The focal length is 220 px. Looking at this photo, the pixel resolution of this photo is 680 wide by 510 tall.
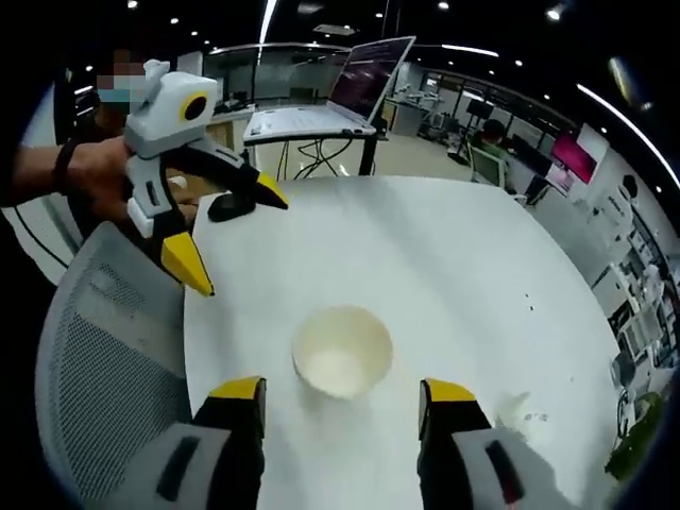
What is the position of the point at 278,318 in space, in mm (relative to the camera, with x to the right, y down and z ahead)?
(-80, 59, 275)

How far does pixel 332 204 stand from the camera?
1.511 feet

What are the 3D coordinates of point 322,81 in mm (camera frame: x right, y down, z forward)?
(-446, -4521, 3833)

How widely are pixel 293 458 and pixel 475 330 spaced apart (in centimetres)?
30.8

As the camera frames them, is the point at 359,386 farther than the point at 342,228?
No

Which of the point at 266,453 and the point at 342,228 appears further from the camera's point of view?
the point at 342,228

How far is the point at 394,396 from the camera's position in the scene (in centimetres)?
22.6

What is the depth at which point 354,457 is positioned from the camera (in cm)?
17.5

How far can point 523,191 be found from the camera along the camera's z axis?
8.678 ft

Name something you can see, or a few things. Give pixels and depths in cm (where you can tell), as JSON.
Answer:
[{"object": "top cup", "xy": [342, 351], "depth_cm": 15.4}, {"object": "open laptop", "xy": [329, 106], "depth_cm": 55.7}, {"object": "black mouse", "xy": [228, 207], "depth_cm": 38.5}, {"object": "grey mesh chair", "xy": [96, 361]}]

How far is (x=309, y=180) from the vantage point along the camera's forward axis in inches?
20.68

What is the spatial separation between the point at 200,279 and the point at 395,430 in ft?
0.793

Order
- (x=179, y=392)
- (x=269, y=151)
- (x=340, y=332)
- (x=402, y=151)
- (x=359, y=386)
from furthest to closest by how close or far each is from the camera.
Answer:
(x=402, y=151) → (x=269, y=151) → (x=179, y=392) → (x=340, y=332) → (x=359, y=386)

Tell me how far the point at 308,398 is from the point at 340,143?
327.8 cm

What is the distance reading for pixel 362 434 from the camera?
19.5cm

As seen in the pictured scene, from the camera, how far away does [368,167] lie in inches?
24.42

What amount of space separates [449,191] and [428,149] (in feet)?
12.473

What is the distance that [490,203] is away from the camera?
2.139ft
